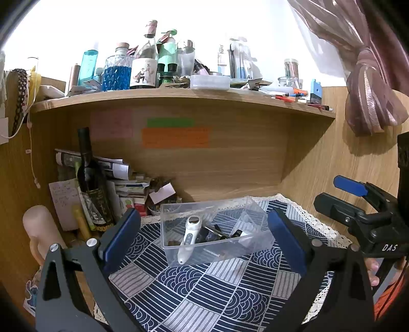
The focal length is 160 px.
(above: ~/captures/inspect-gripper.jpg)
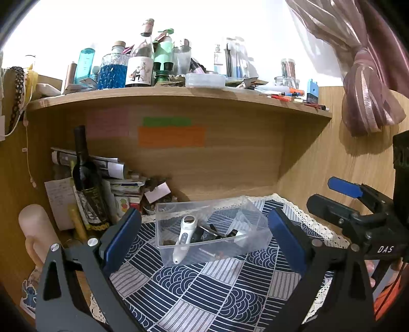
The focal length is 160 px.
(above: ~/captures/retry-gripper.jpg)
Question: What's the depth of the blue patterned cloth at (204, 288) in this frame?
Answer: 0.233 m.

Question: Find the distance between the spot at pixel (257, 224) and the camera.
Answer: 0.379 m.

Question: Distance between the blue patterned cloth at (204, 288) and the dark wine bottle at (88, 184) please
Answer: 0.318 m.

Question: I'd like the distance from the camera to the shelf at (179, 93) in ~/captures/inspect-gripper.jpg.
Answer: 0.232 m.

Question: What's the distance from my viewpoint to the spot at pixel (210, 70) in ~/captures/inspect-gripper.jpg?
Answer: 0.404 m.

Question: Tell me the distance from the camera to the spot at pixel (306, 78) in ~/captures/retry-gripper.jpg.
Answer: 0.404 m.

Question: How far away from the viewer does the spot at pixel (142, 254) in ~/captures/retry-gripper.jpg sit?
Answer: 0.295 m.

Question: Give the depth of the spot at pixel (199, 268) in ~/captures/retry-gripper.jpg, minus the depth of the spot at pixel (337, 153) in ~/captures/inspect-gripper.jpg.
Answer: -0.046 m.

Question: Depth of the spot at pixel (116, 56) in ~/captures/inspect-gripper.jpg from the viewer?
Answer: 0.216 m.

